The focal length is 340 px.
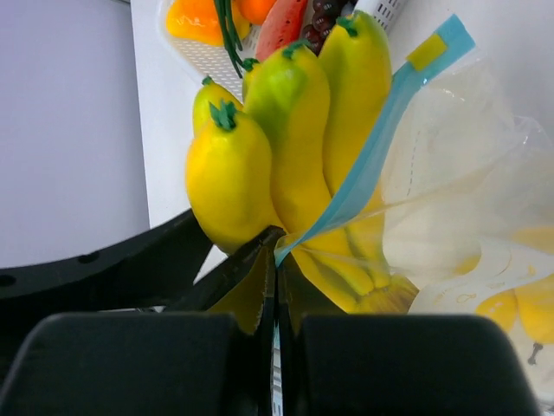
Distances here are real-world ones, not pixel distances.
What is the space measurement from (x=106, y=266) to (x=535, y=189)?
0.32 meters

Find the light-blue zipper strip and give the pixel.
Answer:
(381, 143)

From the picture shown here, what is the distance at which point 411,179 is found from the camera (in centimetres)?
32.9

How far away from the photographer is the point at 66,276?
0.14 m

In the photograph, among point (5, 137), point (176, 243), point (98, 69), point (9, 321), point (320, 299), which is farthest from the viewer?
point (98, 69)

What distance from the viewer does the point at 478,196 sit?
31.0cm

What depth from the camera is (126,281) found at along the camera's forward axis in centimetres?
16.4

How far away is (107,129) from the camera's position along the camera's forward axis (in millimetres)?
783

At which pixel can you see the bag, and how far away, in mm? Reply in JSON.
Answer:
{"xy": [467, 199], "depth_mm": 315}

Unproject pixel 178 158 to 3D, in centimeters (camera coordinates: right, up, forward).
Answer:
(-20.4, 10.7, 67.9)

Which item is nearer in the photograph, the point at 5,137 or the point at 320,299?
the point at 320,299

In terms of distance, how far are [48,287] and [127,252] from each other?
0.111 feet

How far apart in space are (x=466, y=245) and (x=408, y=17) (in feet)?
0.76

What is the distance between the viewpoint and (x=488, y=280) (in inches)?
12.25

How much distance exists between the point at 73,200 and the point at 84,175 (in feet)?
0.20

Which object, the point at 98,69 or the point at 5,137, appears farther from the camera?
the point at 98,69

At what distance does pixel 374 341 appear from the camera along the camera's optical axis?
3.3 cm

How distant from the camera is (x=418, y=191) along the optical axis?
1.091 ft

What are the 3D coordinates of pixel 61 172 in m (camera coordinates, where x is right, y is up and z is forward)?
(-0.466, 0.084, 0.715)
